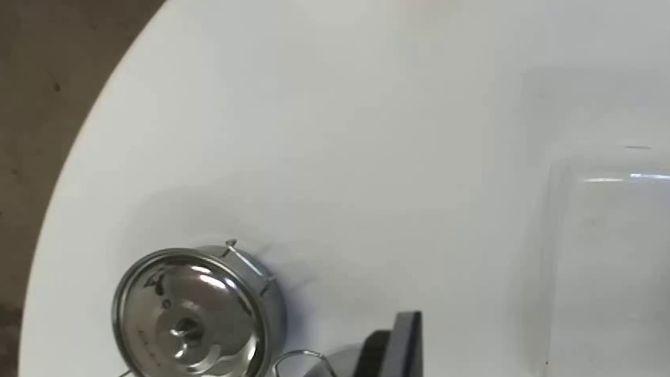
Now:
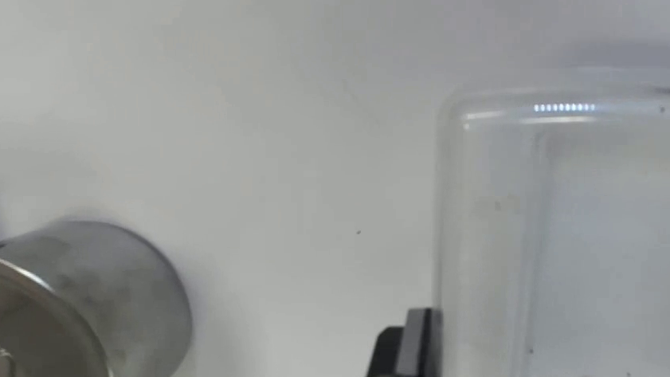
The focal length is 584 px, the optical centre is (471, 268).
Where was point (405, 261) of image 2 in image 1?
out of view
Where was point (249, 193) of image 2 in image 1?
[504, 358]
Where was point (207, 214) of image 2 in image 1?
[468, 363]
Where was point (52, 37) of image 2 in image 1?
[399, 226]
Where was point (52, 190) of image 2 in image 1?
[360, 322]
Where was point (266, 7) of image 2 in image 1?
[558, 245]
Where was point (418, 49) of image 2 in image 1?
[658, 296]
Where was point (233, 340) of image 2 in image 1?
out of view
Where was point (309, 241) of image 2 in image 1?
out of view
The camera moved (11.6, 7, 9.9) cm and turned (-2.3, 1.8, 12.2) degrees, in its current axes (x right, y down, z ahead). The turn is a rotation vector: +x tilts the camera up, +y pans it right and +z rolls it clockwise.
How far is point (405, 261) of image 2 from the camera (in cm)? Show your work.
Same point in image 1: out of view, so can't triangulate
Estimated depth: about 26.2 cm
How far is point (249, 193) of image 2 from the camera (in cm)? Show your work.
Same point in image 1: (504, 358)
Lens distortion: small
Without the rotation = (504, 358) rotated by (2.3, -1.8, -12.2) degrees = (501, 327)
Parallax in x = 501 - 249 = 252 px
Pixels from centre = 501 - 471 = 30 px
Depth = (focal length * move right - pixels from centre * move ahead) / parallax = (584 * 11.6 - 30 * 9.9) / 252 = (6774.4 - 297) / 252 = 6477.4 / 252 = 25.7 cm
